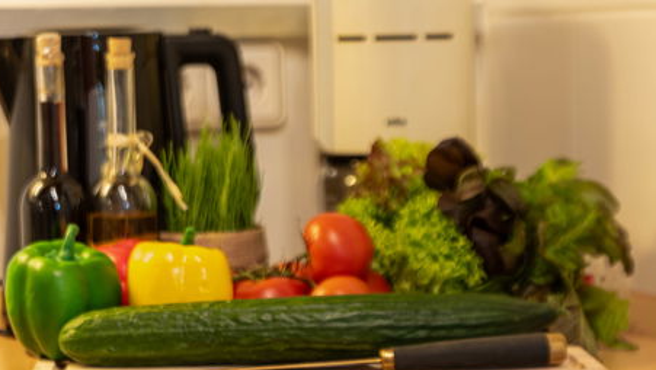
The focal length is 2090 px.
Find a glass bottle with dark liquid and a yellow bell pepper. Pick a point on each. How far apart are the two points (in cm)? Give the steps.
Glass bottle with dark liquid: pixel (51, 155), depth ≈ 161.5 cm
Yellow bell pepper: pixel (178, 273), depth ≈ 151.1 cm
Gap across the image ≈ 13.7 cm
Depth gap = 161.5 − 151.1 = 10.4 cm
Straight-line distance = √(gap across the image² + depth gap²) = √(13.7² + 10.4²) = 17.2 cm
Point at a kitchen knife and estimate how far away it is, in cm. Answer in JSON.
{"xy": [409, 359], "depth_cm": 139.4}
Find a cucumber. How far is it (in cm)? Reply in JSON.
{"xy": [287, 328], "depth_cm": 141.1}
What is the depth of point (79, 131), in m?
1.651
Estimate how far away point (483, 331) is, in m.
1.428
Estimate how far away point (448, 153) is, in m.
1.557
